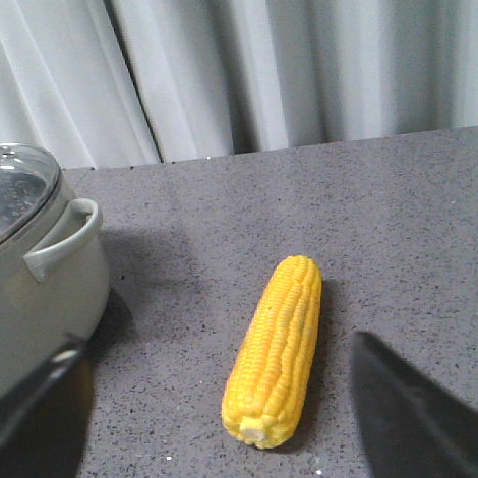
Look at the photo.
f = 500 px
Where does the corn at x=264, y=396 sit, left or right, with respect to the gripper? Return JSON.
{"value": "right"}
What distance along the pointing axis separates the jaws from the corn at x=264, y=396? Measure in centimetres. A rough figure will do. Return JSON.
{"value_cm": 14}
